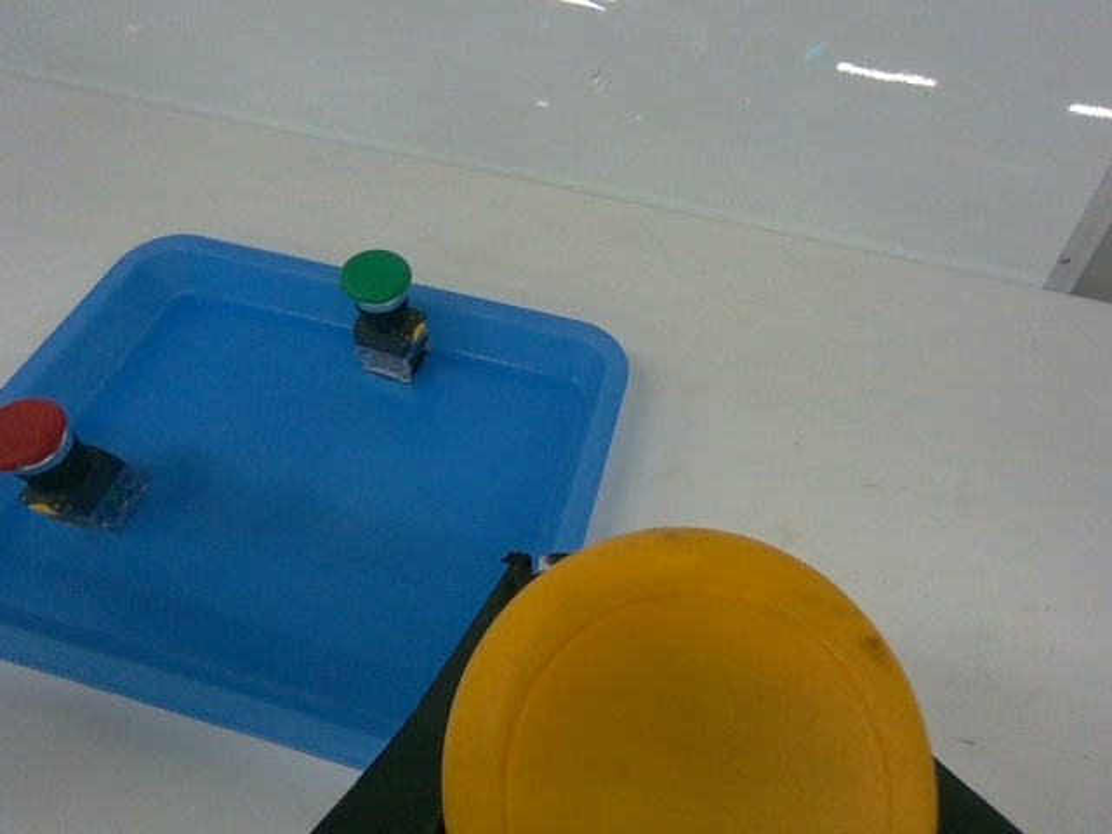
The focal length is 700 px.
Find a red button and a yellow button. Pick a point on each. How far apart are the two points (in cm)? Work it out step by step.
Red button: at (32, 436), depth ~ 30.7 cm
Yellow button: at (687, 687), depth ~ 6.6 cm
Offset in the image plane ~ 25.0 cm
Depth offset = 30.7 - 6.6 = 24.1 cm
Distance = sqrt(offset in the image plane**2 + depth offset**2) = sqrt(25.0**2 + 24.1**2) = 34.7 cm
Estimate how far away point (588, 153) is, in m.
0.54
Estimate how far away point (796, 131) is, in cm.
49.3
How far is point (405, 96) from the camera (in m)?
0.54
